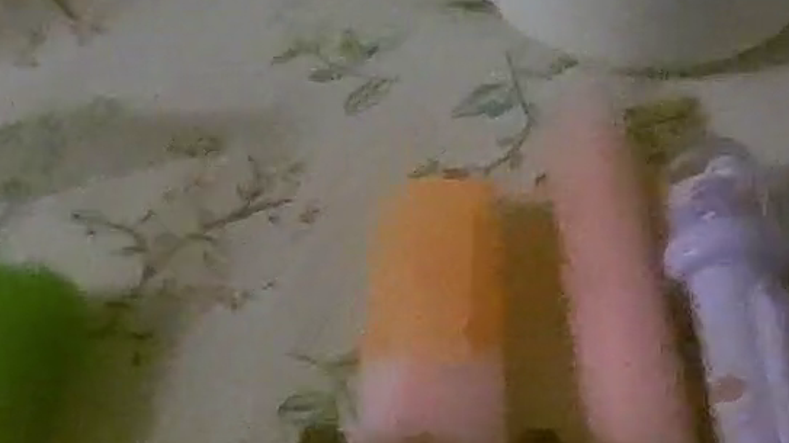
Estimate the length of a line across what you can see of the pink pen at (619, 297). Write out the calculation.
Actual size: about 1.7 cm
Opposite edges: (568, 308), (669, 287)
Size in the image = sqrt((669 - 568)^2 + (308 - 287)^2) = 103 px
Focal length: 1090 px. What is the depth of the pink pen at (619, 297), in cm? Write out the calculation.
Distance = focal length * actual size / size in the image = 1090 * 1.7 / 103 = 18.0 cm
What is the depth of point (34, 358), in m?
0.185
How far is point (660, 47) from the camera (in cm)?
20.9
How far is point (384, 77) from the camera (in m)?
0.232
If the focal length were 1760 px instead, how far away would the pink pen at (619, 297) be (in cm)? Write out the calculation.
Distance = focal length * actual size / size in the image = 1760 * 1.7 / 103 = 29.0 cm
